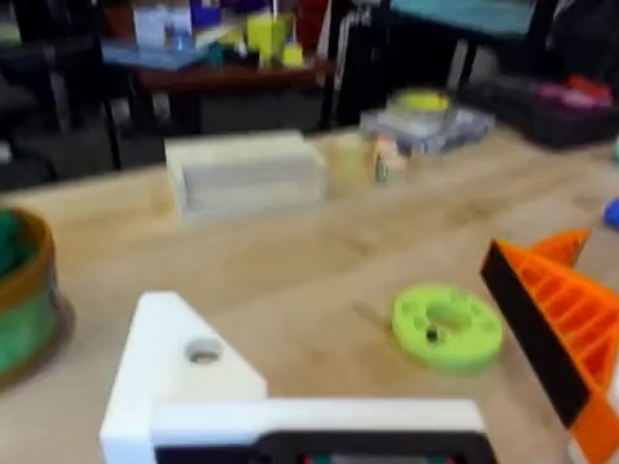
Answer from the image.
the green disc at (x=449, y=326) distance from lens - 42 centimetres
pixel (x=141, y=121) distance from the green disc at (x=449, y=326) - 288 centimetres
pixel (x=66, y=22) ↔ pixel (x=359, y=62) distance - 192 centimetres
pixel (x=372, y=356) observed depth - 39 centimetres
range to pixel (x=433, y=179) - 68 centimetres
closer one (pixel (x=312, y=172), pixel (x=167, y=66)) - Pixel (x=312, y=172)
